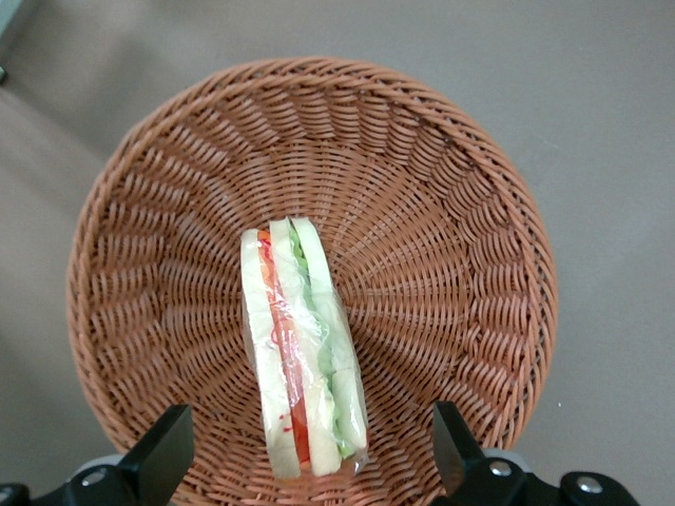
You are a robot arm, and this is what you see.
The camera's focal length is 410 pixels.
Q1. Can you estimate how far the surface at (118, 384) is from the basket at (443, 200)? Give it in millimetres. Write not visible for anything that's not in the picture.
A1. roughly 244 mm

Q2. If you measured straight from the surface at (303, 412) to the surface at (278, 390) with a ruler, what would you get? Give it in millimetres.
A2. Best guess: 16 mm.

Q3. Is a sandwich in the frame?
A3. yes

Q4. depth of the surface at (413, 334)
Give it in millimetres.
A4. I'd estimate 280 mm.

